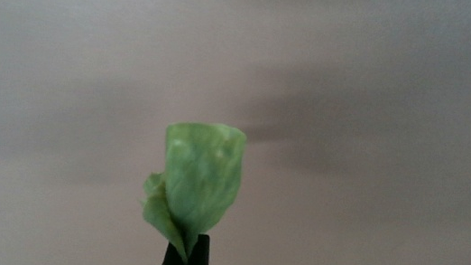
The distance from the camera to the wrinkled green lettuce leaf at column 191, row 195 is 5.5 inches.
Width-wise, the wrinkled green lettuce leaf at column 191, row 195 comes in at 1.3 inches.
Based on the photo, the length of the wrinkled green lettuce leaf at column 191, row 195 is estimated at 2.0 inches.
